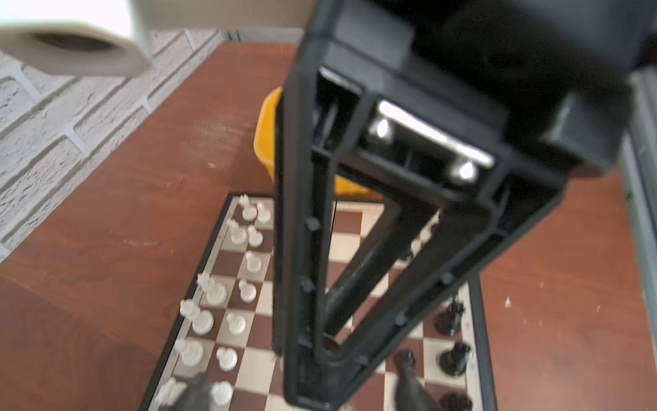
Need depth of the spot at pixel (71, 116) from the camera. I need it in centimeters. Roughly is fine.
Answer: 46 centimeters
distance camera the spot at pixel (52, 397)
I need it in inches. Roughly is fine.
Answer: 11 inches
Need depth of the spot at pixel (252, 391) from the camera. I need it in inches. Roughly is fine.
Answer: 10 inches
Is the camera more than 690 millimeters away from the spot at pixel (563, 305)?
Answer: nope
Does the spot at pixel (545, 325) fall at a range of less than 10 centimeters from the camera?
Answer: nope
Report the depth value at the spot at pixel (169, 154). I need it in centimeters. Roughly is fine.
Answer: 50 centimeters
